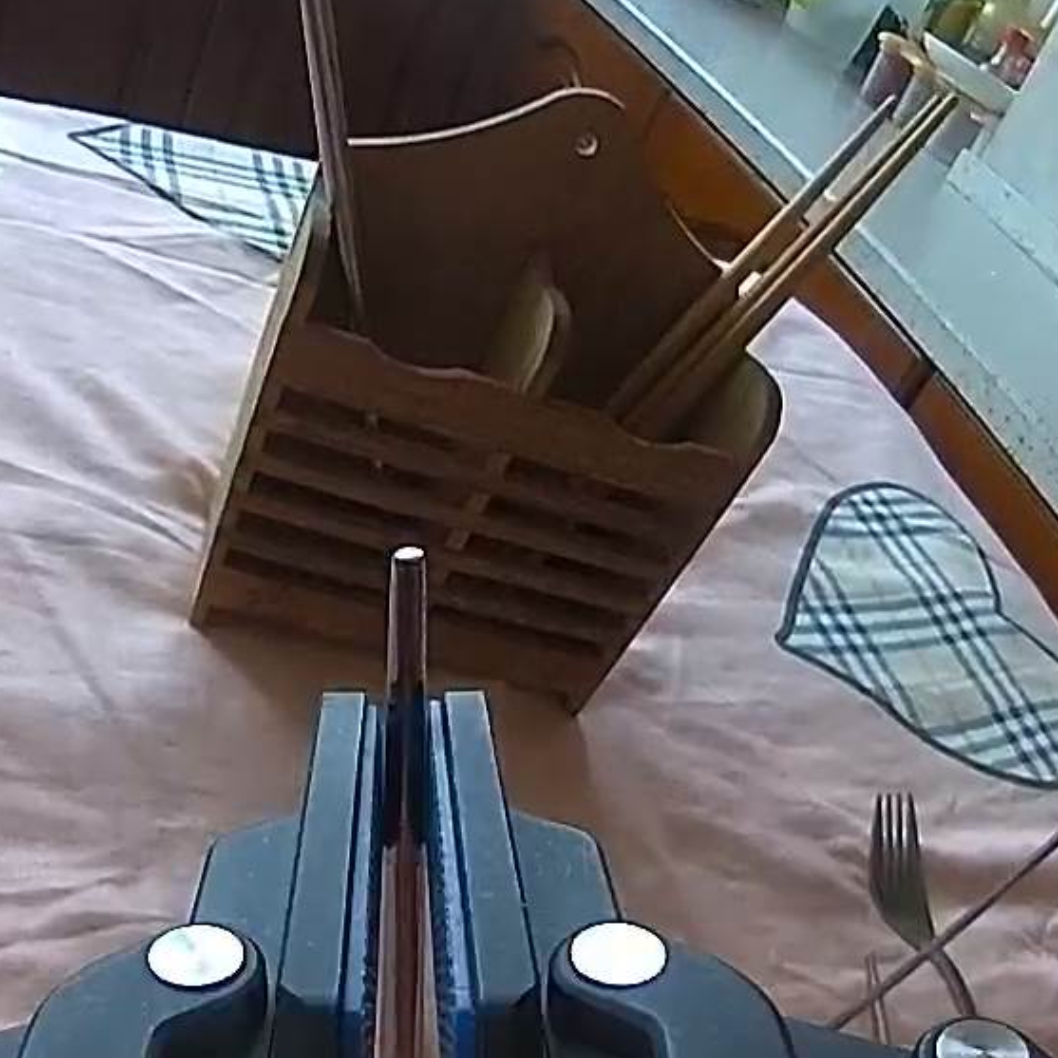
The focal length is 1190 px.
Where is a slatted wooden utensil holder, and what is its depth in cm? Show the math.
Position in the image: (481, 491)
Edge pixels: (266, 326), (770, 441)
Apparent size = √((770 − 266)² + (441 − 326)²) = 517 px
Real size ≈ 15.6 cm
Depth = focal length × real size / apparent size = 1190 × 15.6 / 517 = 35.9 cm
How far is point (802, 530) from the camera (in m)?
0.57
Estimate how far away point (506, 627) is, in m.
0.40
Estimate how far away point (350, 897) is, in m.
0.09
